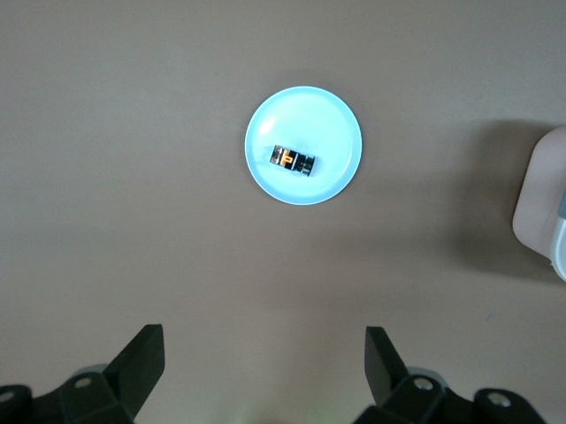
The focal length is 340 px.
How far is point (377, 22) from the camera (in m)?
0.523
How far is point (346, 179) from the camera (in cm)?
55.6
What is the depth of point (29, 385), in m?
0.682
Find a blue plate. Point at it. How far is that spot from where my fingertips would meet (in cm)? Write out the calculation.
Where the fingertips would meet: at (264, 345), depth ≈ 16.4 cm
Blue plate: at (304, 146), depth ≈ 55.8 cm
Ahead = object depth − fingertip depth = 55.8 − 16.4 = 39.4 cm
Right of the fingertips ≈ 4.1 cm
Down from the fingertips ≈ -17.6 cm
Total distance = √(ahead² + right² + down²) = √(39.4² + 4.1² + (-17.6)²) = 43.3 cm
